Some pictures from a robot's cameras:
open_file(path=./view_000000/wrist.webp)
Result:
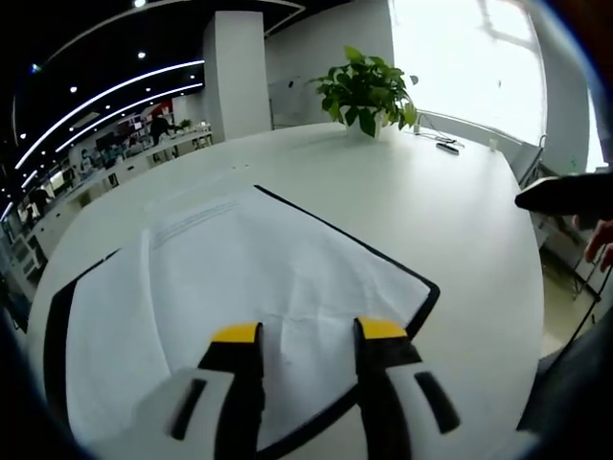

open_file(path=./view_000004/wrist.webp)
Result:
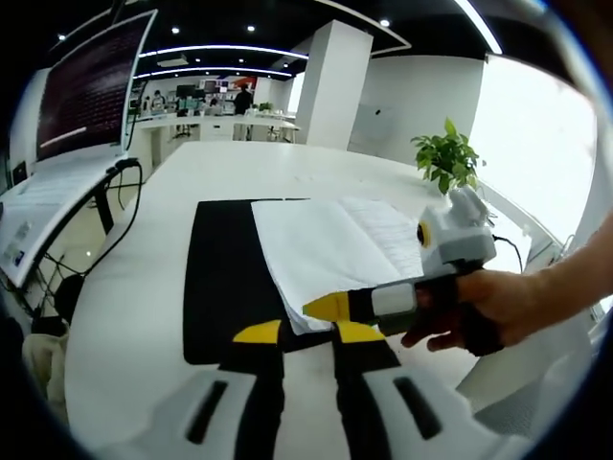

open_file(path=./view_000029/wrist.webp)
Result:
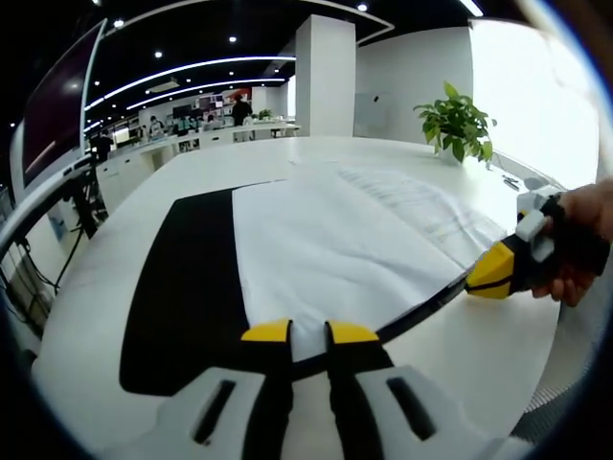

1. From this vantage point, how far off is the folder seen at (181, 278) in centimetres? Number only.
15.4
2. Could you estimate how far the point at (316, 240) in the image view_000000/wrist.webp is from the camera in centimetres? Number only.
18.7
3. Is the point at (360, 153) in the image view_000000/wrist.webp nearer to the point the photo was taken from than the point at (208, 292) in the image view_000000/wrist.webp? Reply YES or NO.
NO.
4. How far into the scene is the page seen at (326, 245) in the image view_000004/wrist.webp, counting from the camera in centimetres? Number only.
32.1
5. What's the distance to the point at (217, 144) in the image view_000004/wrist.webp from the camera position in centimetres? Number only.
84.0
